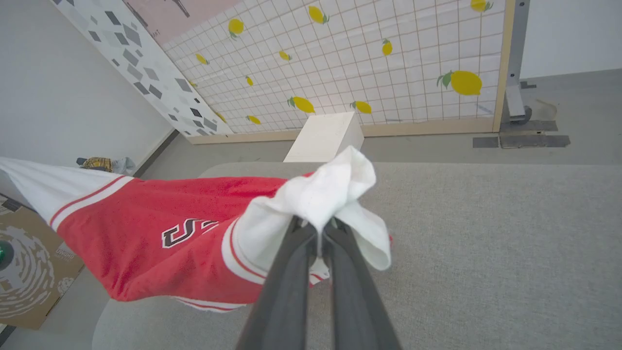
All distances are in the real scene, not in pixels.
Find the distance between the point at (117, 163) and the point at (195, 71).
approx. 77 centimeters
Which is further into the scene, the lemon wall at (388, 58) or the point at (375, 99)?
the point at (375, 99)
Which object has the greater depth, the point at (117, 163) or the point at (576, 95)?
the point at (117, 163)
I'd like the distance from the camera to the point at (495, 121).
approx. 74 centimeters
